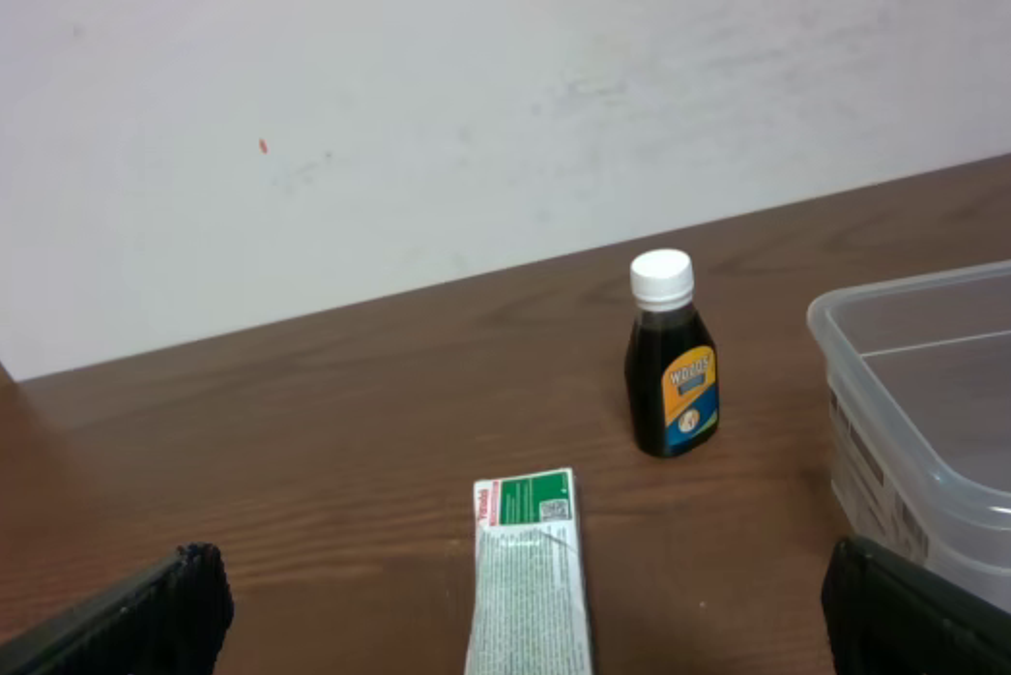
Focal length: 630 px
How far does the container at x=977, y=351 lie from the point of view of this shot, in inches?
10.9 inches.
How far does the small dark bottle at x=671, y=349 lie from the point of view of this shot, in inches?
12.4 inches.
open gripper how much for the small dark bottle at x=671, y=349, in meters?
0.044 meters.
